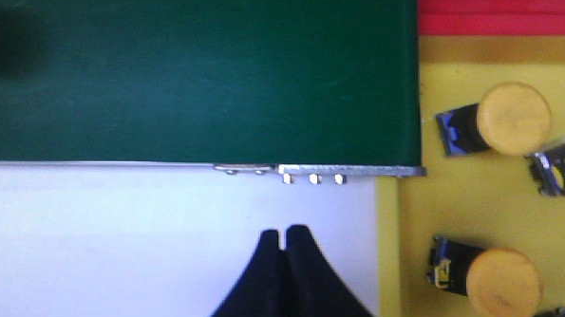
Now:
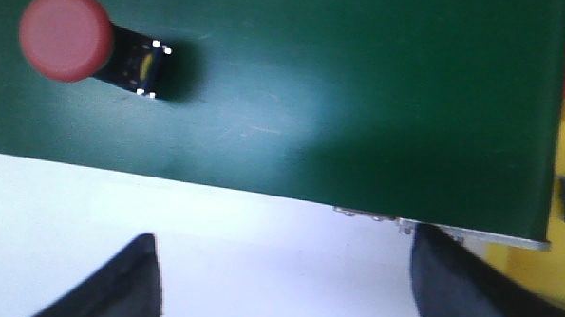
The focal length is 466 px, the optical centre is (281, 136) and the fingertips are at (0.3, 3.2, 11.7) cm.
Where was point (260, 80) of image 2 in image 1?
[84, 44]
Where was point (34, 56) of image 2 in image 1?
out of view
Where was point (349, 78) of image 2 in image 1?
[177, 31]
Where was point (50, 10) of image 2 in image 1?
out of view
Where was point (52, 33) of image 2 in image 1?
out of view
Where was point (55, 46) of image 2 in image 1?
out of view
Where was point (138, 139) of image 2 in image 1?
out of view
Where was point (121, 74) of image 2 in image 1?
out of view
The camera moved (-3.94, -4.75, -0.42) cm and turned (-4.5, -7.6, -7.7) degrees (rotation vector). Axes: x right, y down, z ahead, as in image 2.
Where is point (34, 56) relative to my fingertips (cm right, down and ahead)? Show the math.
Same point in image 1: out of view, so can't triangulate
Depth ≈ 18.4 cm
Right of the camera ≈ -9.6 cm
Down from the camera ≈ -3.1 cm
From the fingertips = (right, down, depth) − fingertips = (-9.6, -3.1, 18.4) − (0.3, 3.2, 11.7) = (-9.9, -6.3, 6.7) cm
Would the fingertips close on that exact spot? no
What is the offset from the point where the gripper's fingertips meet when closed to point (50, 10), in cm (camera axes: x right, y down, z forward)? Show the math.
Same point in image 1: out of view, so can't triangulate
Depth ≈ 18.3 cm
Right of the camera ≈ -8.9 cm
Down from the camera ≈ -4.9 cm
From the fingertips = (right, down, depth) − fingertips = (-8.9, -4.9, 18.3) − (0.3, 3.2, 11.7) = (-9.2, -8.1, 6.6) cm
Would the fingertips close on that exact spot? no
